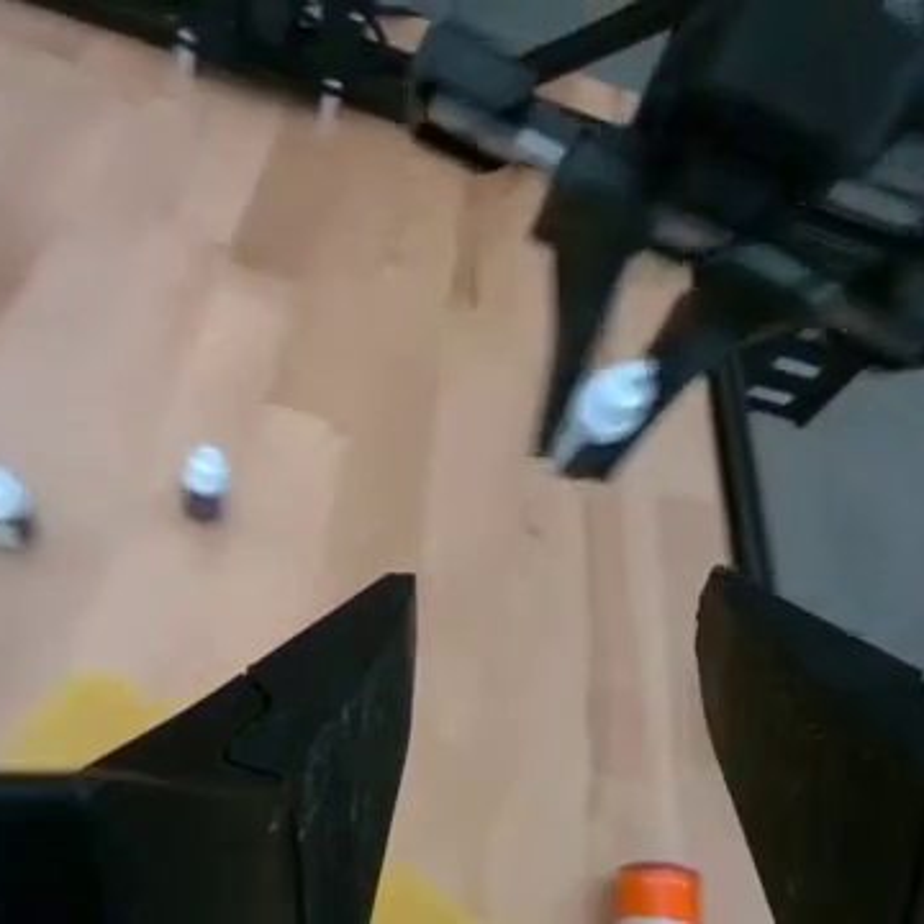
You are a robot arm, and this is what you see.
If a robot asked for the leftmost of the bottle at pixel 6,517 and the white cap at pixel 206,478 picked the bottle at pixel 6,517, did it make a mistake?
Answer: no
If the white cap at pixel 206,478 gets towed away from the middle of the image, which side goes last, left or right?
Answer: right
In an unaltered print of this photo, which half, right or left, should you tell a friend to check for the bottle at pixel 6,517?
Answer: left
